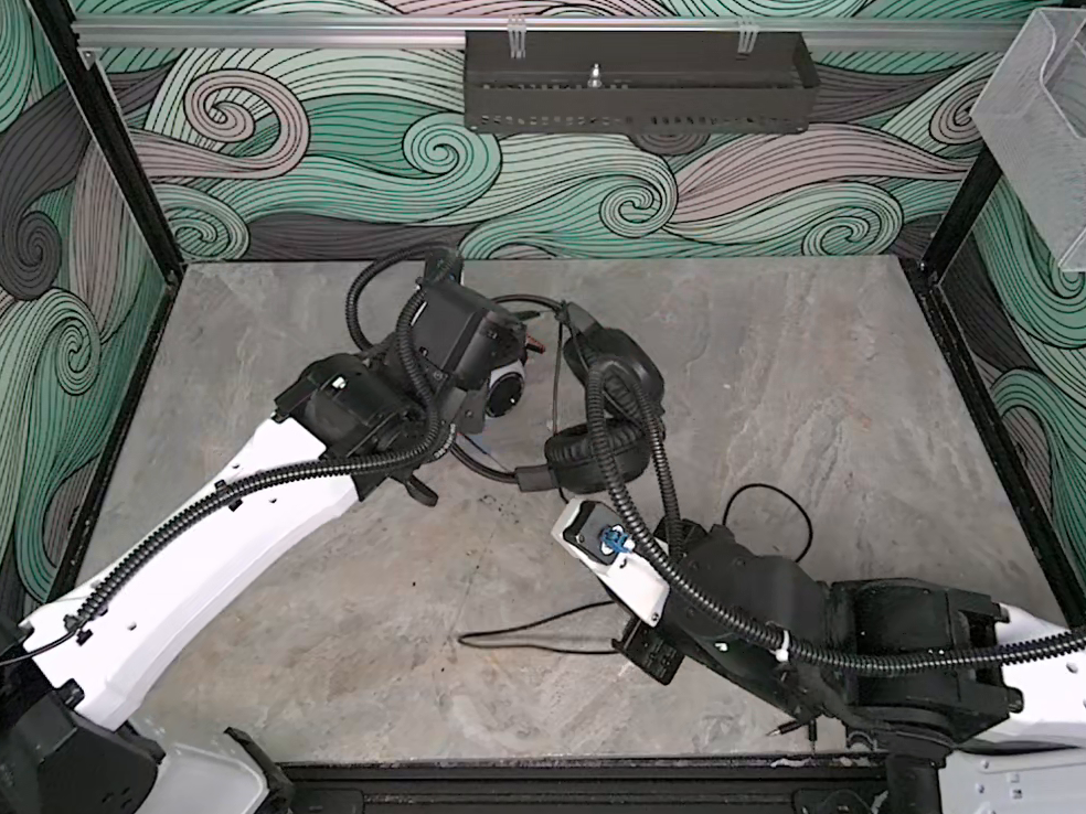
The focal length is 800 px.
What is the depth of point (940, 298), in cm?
128.4
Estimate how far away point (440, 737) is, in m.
0.810
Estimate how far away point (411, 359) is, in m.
0.545
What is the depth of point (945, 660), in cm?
42.7
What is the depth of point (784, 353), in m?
1.145
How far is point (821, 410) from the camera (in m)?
1.074
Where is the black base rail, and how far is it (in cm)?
(581, 806), 76.9 cm
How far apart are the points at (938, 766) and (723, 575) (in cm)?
37.4
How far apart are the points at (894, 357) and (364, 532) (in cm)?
77.3
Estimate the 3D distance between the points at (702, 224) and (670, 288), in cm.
11.5
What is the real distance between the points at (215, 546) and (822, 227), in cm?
107.9
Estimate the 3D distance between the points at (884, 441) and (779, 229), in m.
0.378
